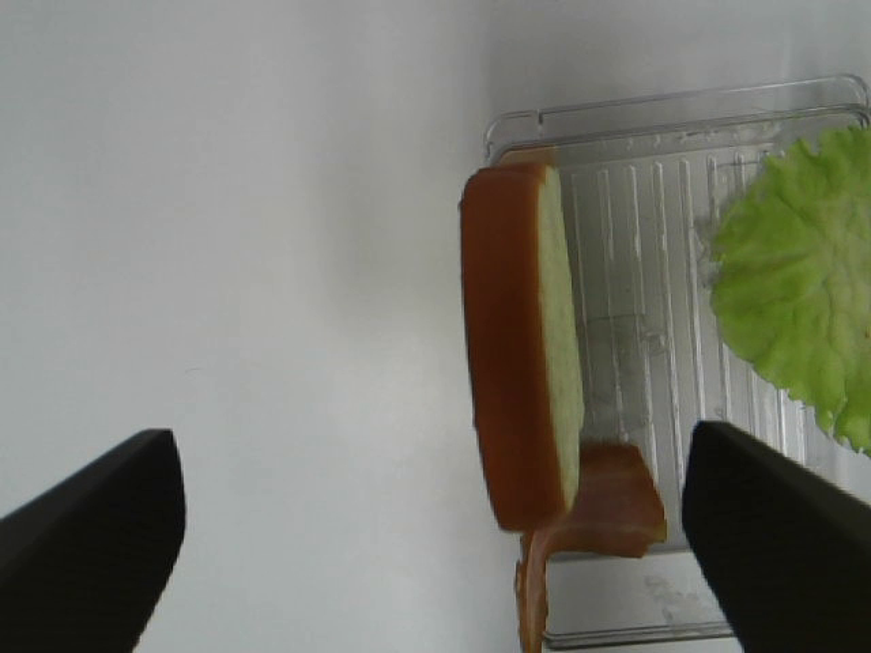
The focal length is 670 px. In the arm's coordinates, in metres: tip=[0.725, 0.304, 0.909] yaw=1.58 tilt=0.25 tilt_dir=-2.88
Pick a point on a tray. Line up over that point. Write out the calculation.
Tray: at (651, 166)
Going straight down, the gripper lands at: (449, 320)
Offset right in the image ≈ 0.084 m
Offset up in the image ≈ 0.068 m
Image right, in the arm's axes = (cos(yaw), sin(yaw)) = (cos(1.58), sin(1.58)) = (-0.009, 1.000)
Image up, in the arm's axes = (-sin(yaw), cos(yaw)) = (-1.000, -0.009)
Move = offset right × image right + offset up × image up = 0.084 × (-0.009, 1.000) + 0.068 × (-1.000, -0.009) = (-0.069, 0.083) m
New position = tip + move = (0.725, 0.304) + (-0.069, 0.083) = (0.656, 0.387) m
Distance to move = √((-0.069)² + 0.083²) = 0.108 m
Already lined up (within 0.02 m)? 0.108 ≥ 0.02, so no
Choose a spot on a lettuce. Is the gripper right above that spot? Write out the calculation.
Lettuce: at (791, 298)
Going straight down, the gripper lands at: (449, 320)
Offset right in the image ≈ 0.133 m
Offset up in the image ≈ 0.017 m
Image right, in the arm's axes = (cos(yaw), sin(yaw)) = (cos(1.58), sin(1.58)) = (-0.009, 1.000)
Image up, in the arm's axes = (-sin(yaw), cos(yaw)) = (-1.000, -0.009)
Move = offset right × image right + offset up × image up = 0.133 × (-0.009, 1.000) + 0.017 × (-1.000, -0.009) = (-0.018, 0.133) m
New position = tip + move = (0.725, 0.304) + (-0.018, 0.133) = (0.707, 0.437) m
Distance to move = √((-0.018)² + 0.133²) = 0.134 m
Lined up (within 0.02 m)? 0.134 ≥ 0.02, so no
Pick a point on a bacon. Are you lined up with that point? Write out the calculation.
Bacon: at (615, 517)
Going straight down, the gripper lands at: (449, 320)
Offset right in the image ≈ 0.074 m
Offset up in the image ≈ -0.083 m
Image right, in the arm's axes = (cos(yaw), sin(yaw)) = (cos(1.58), sin(1.58)) = (-0.009, 1.000)
Image up, in the arm's axes = (-sin(yaw), cos(yaw)) = (-1.000, -0.009)
Move = offset right × image right + offset up × image up = 0.074 × (-0.009, 1.000) + (-0.083) × (-1.000, -0.009) = (0.082, 0.075) m
New position = tip + move = (0.725, 0.304) + (0.082, 0.075) = (0.807, 0.379) m
Distance to move = √(0.082² + 0.075²) = 0.111 m
Lined up (within 0.02 m)? 0.111 ≥ 0.02, so no
